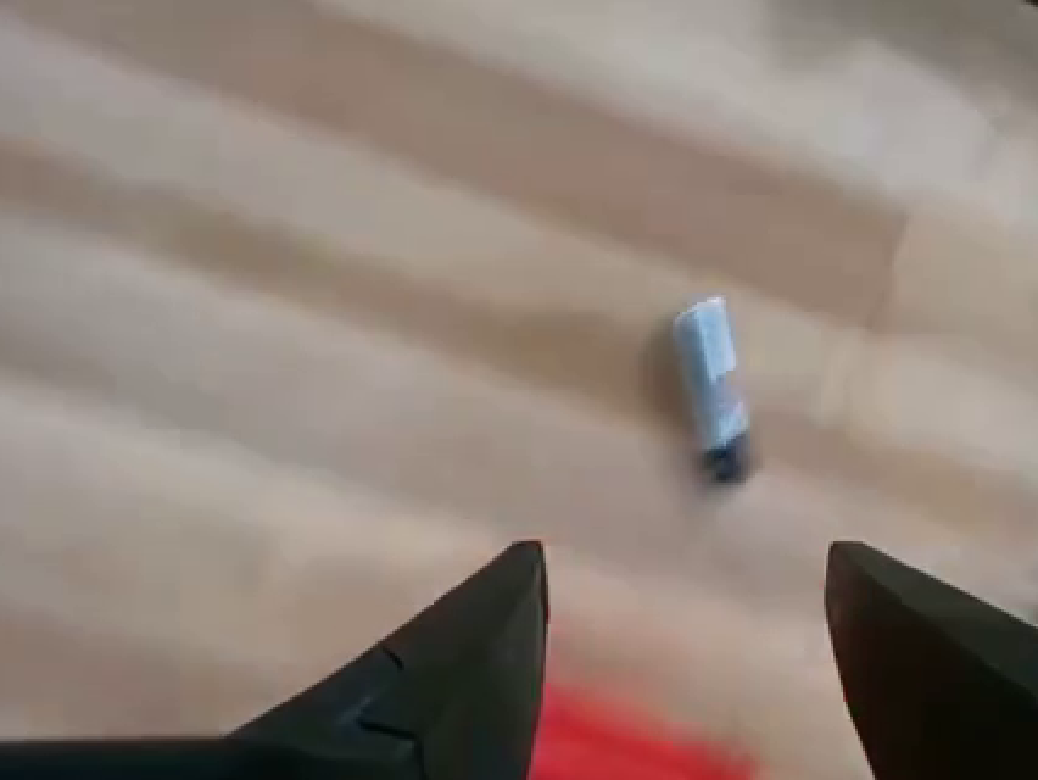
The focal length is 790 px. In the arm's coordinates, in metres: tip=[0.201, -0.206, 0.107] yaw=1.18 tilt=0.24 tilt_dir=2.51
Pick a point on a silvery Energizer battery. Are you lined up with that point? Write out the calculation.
Silvery Energizer battery: pixel (702, 337)
Spot straight below the gripper: (643, 461)
Error right in the image: about 0.016 m
Error up in the image: about 0.035 m
Image right, in the arm's axes = (cos(yaw), sin(yaw)) = (cos(1.18), sin(1.18)) = (0.381, 0.925)
Image up, in the arm's axes = (-sin(yaw), cos(yaw)) = (-0.925, 0.381)
Move = error right * image right + error up * image up = 0.016 * (0.381, 0.925) + 0.035 * (-0.925, 0.381) = (-0.026, 0.028) m
Target = tip + move = (0.201, -0.206) + (-0.026, 0.028) = (0.175, -0.178) m
Length of the move = sqrt((-0.026)^2 + 0.028^2) = 0.038 m
Lined up (within 0.02 m)? 0.038 >= 0.02, so no
